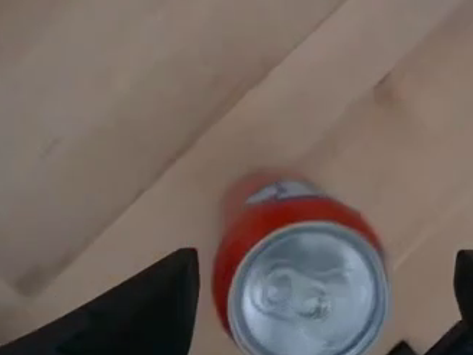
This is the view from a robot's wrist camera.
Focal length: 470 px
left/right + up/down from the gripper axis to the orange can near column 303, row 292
left 7 millimeters, down 30 millimeters
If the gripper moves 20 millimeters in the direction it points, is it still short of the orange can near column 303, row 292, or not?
yep
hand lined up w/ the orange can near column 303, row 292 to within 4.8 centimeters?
yep
